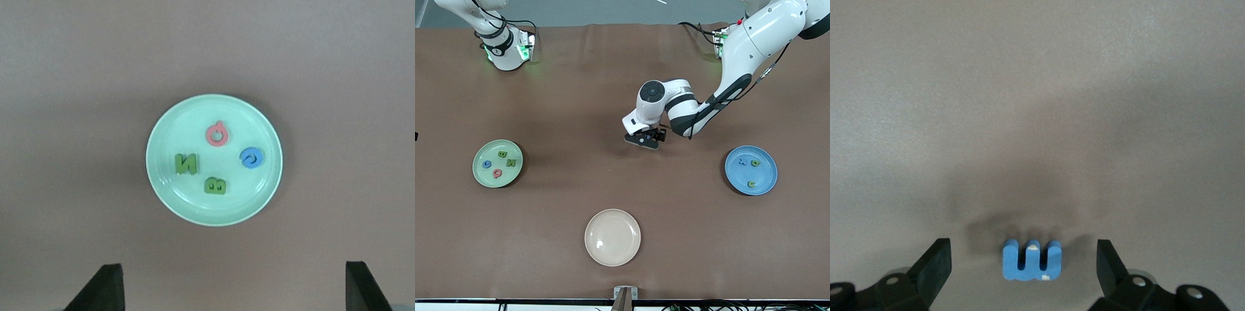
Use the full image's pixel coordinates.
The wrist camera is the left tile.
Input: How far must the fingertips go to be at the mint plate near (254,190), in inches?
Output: 16.1 inches.
